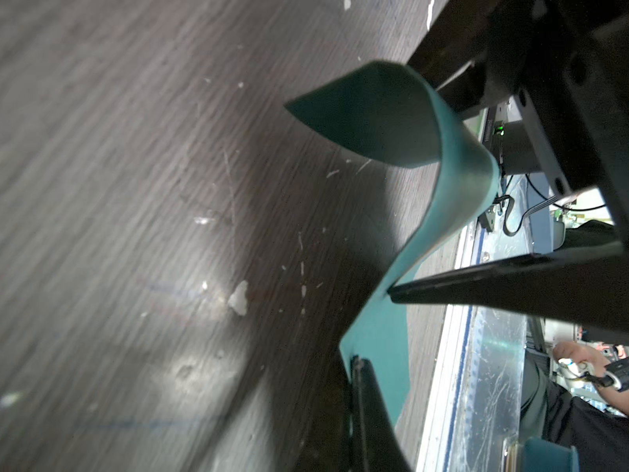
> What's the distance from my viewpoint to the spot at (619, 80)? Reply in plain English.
The distance between the lens and the spot at (619, 80) is 2.1 in.
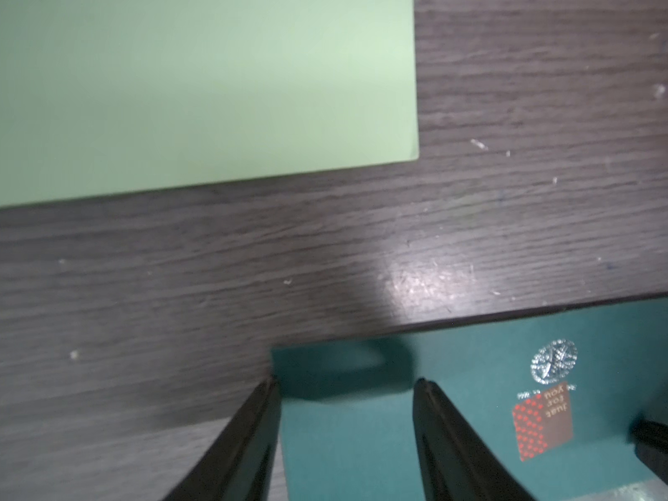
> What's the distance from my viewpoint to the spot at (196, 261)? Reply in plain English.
The distance between the lens and the spot at (196, 261) is 3.1 in.
